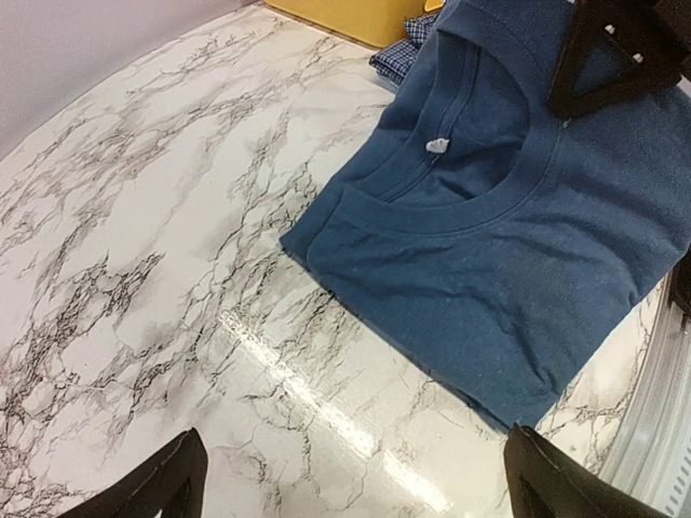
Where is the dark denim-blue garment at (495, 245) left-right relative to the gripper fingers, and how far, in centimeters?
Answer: 9.5 cm right
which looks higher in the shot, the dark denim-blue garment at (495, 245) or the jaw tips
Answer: the dark denim-blue garment at (495, 245)
